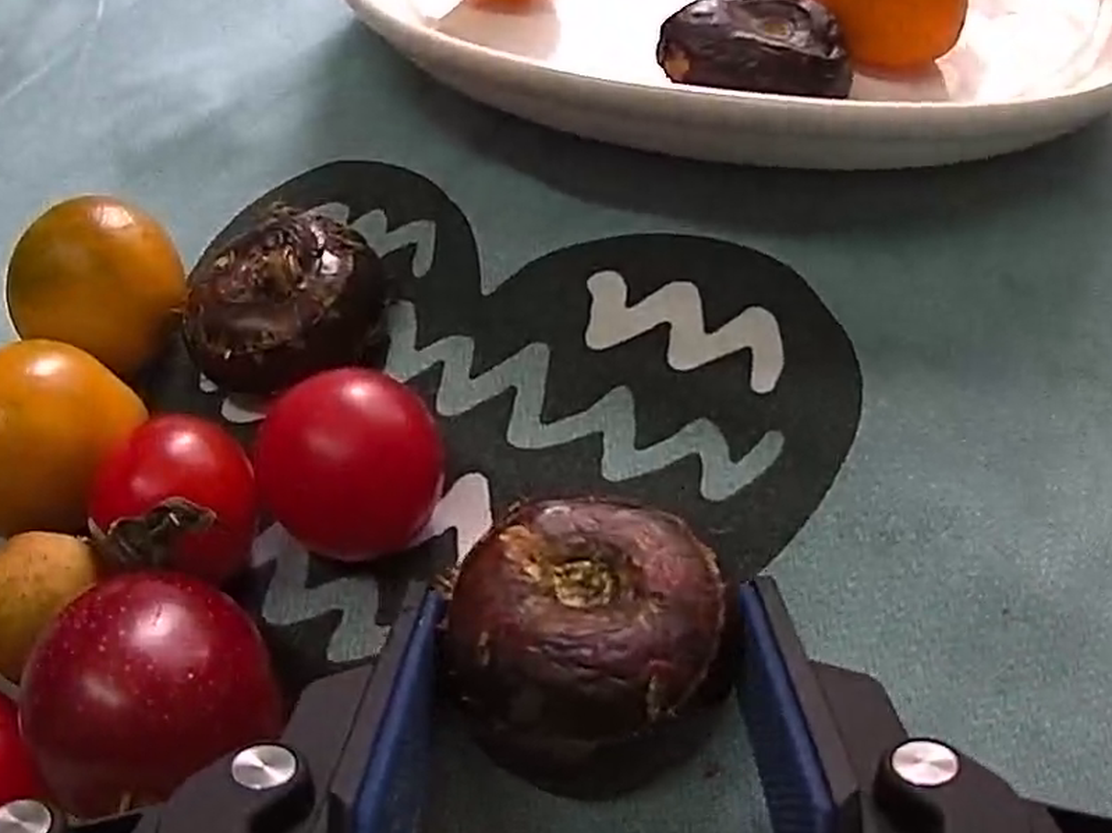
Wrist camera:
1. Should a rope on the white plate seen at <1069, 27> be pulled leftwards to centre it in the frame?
yes
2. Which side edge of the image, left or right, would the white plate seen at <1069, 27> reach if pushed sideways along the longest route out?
left
